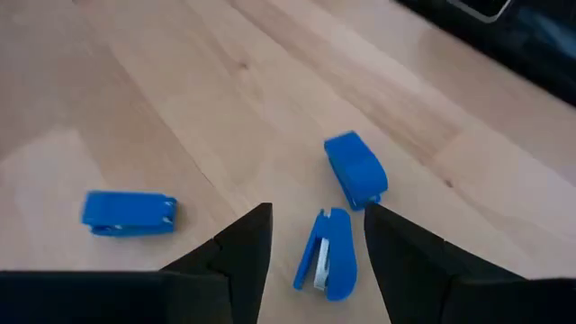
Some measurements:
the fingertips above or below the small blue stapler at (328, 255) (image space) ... Above.
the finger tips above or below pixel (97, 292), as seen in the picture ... Above.
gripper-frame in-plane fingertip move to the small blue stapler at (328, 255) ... Right: 0.007 meters / down: 0.026 meters.
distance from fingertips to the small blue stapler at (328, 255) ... 0.029 meters.
